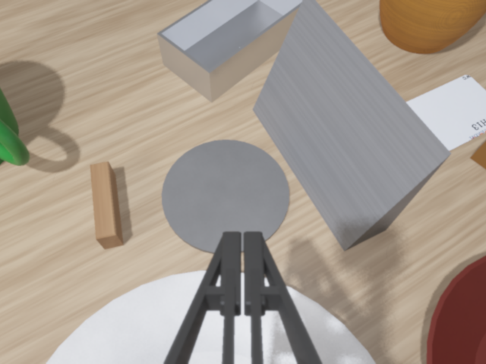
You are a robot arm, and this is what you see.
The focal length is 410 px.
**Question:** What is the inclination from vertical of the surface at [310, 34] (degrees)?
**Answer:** 20°

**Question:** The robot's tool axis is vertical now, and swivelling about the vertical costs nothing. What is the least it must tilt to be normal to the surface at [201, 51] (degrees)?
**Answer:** 0°

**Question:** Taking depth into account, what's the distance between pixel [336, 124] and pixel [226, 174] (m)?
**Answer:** 0.088 metres

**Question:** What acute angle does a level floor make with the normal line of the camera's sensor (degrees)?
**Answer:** 61°

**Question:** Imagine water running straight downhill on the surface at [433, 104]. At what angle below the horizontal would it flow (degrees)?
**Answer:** 0°

